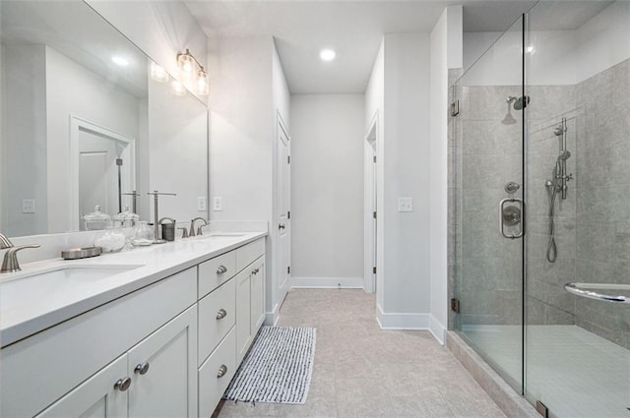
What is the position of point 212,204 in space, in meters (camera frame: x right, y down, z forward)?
(-0.91, -0.04, 2.48)

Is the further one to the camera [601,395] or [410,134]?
[410,134]

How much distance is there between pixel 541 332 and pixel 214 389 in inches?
70.7

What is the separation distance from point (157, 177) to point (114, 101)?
0.52 metres

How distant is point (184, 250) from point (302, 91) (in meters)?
2.94

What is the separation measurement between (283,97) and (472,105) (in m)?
1.95

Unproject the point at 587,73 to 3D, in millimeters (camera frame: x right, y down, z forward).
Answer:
(1754, -875, 1801)

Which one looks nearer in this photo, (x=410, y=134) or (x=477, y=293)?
(x=477, y=293)

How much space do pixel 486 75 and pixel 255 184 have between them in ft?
6.33

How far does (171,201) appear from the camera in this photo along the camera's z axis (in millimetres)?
1977

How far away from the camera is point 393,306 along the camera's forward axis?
95.2 inches

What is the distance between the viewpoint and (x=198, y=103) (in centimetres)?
231

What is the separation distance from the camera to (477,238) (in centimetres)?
199

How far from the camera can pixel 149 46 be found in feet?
5.68

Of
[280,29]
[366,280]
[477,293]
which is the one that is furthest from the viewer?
[366,280]

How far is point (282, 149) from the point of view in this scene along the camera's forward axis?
3.07 meters

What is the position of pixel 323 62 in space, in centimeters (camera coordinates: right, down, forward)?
(9, -153, 292)

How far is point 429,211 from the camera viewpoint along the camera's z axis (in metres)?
2.41

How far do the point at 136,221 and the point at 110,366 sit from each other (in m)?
1.13

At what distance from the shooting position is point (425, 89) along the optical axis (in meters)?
2.40

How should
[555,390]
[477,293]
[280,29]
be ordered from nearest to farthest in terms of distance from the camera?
1. [555,390]
2. [477,293]
3. [280,29]

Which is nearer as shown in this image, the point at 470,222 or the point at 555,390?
the point at 555,390

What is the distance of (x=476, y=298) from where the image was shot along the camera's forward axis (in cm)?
198
